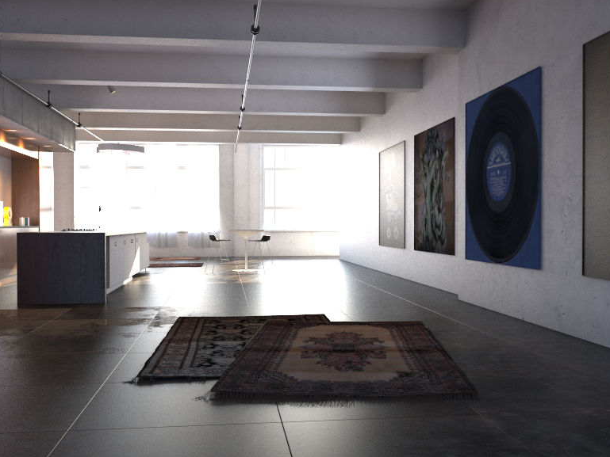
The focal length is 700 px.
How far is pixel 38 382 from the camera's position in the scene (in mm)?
4738

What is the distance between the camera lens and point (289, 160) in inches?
941

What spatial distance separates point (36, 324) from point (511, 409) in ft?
17.7

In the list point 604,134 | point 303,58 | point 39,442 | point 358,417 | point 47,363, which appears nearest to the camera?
point 39,442

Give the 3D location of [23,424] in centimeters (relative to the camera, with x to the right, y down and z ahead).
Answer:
(-149, 104, 374)

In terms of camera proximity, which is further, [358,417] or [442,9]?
[442,9]

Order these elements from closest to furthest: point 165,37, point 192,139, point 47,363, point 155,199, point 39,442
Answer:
point 39,442
point 47,363
point 165,37
point 192,139
point 155,199

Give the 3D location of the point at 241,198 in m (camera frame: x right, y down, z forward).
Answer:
(-2.10, -1.00, 23.32)

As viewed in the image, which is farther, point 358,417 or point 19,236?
point 19,236

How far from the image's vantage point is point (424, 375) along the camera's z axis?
15.5 feet

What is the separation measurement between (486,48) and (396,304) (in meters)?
3.46

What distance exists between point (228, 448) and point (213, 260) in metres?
17.4

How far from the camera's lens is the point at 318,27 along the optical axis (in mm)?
9312

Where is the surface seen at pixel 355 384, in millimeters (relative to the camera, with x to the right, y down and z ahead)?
(329, 1009, 4525)

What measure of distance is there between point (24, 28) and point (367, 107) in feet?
26.4

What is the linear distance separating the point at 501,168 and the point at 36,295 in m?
6.25

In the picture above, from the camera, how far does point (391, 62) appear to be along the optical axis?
40.6 feet

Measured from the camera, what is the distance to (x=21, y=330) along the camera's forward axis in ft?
23.3

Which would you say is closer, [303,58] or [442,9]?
[442,9]

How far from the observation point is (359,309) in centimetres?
874

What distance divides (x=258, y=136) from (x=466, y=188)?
12023mm

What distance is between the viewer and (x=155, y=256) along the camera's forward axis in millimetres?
23139

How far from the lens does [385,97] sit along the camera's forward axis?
15244mm
